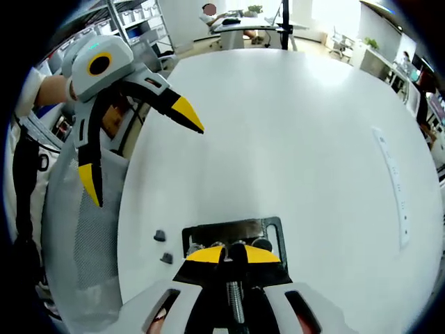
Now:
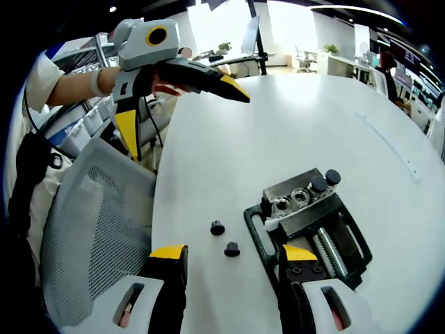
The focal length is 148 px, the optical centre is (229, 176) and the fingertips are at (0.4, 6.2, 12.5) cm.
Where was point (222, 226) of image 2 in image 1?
[162, 238]
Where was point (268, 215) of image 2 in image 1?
[203, 243]
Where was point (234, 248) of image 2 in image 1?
[168, 260]
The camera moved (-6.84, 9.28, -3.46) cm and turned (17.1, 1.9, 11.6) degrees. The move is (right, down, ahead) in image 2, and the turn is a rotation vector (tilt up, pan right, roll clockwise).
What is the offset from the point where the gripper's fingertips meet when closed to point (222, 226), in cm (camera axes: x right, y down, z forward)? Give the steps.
In image 1: (162, 238)
Lens distortion: too large to triangulate
Depth by eye ≈ 17.8 cm
Right of the camera ≈ -0.8 cm
Down from the camera ≈ 6.2 cm
Offset = (right, down, depth) − fingertips = (-0.8, 6.2, 17.8) − (0.4, 6.2, 12.5) = (-1.2, 0.0, 5.3) cm
If I closed now, would that point be between the fingertips? no
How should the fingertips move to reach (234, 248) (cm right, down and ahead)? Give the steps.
In image 1: (168, 260)
Lens distortion: too large to triangulate
Depth by eye ≈ 15.6 cm
Right of the camera ≈ 0.6 cm
Down from the camera ≈ 8.3 cm
Offset = (right, down, depth) − fingertips = (0.6, 8.3, 15.6) − (0.4, 6.2, 12.5) = (0.2, 2.1, 3.1) cm
If I closed now, would that point be between the fingertips? no
